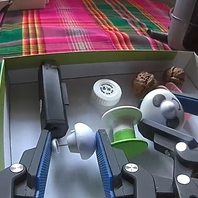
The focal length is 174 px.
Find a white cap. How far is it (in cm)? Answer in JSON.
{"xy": [105, 93], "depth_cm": 15.0}
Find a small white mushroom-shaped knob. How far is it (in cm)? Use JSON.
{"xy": [84, 140], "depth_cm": 10.5}
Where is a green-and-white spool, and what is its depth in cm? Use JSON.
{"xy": [125, 128], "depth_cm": 12.4}
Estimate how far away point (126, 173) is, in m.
0.073
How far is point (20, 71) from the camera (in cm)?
16.1
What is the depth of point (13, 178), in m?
0.069
